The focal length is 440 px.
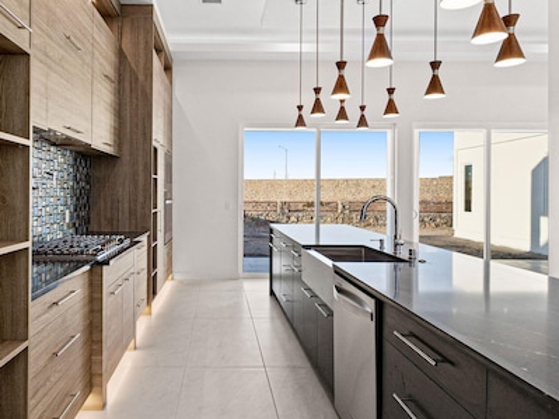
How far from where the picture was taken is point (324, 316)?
2.74 metres

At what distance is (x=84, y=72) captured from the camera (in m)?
2.79

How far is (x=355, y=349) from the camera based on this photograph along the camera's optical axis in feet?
7.13

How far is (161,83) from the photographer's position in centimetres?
490

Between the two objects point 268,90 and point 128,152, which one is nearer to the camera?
point 128,152

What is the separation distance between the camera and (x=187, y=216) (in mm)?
6068

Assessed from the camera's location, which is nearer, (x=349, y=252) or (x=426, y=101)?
(x=349, y=252)

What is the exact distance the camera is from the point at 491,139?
674 centimetres

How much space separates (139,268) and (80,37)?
187cm

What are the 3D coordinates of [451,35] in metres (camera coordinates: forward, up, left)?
(6.15, 2.37, -2.30)

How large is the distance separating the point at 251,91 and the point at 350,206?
2222mm

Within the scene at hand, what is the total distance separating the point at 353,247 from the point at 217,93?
3.57 meters

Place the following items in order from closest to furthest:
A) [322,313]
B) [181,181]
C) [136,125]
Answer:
[322,313]
[136,125]
[181,181]

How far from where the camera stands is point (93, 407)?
2469 mm

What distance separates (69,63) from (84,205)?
1.71 meters

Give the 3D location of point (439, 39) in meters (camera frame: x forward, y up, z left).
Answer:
(6.18, 2.33, -2.15)

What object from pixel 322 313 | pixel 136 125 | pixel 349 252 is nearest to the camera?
pixel 322 313

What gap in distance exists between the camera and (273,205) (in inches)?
253

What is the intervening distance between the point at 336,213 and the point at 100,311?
459 cm

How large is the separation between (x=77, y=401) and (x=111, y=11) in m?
3.42

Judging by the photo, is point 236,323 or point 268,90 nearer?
point 236,323

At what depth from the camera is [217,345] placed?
3607 mm

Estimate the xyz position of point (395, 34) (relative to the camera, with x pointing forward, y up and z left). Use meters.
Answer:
(5.94, 2.35, -1.52)
